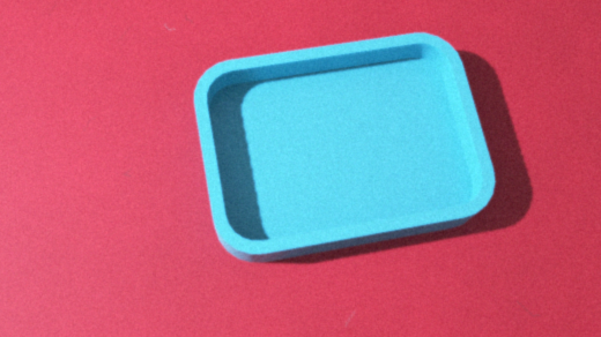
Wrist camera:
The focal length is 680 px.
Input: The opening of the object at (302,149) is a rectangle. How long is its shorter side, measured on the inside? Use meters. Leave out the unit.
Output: 0.06
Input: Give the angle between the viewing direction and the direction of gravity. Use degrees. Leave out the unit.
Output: 19
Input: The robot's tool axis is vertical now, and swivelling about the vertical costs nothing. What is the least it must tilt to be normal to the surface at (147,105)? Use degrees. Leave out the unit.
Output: 0
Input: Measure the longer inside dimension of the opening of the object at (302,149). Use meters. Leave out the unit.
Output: 0.08
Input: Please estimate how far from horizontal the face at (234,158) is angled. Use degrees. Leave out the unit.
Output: 0
